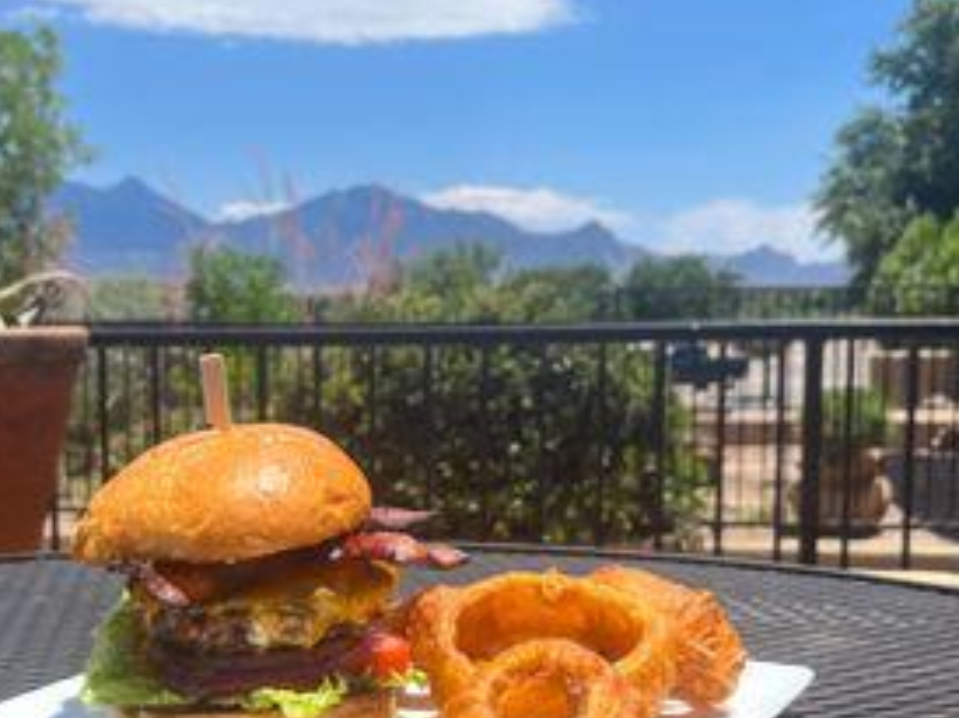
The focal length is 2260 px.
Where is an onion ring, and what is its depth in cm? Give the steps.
Pixel: (540, 618)
Edge pixels: (411, 621), (673, 635)
Size in pixels = √((673 − 411)² + (635 − 621)²) = 262 px
Actual size ≈ 9.7 cm
Distance from the camera = focal length × actual size / size in pixels = 2260 × 9.7 / 262 = 83.7 cm
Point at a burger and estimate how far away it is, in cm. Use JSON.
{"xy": [250, 597], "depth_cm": 83.8}
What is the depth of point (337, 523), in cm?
83.7
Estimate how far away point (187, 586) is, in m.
0.836
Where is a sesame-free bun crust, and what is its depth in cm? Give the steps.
Pixel: (225, 499)
Edge pixels: (82, 520), (362, 478)
Size in pixels = √((362 − 82)² + (520 − 478)²) = 283 px
Actual size ≈ 10.5 cm
Distance from the camera = focal length × actual size / size in pixels = 2260 × 10.5 / 283 = 83.9 cm
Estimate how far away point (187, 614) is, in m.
0.845
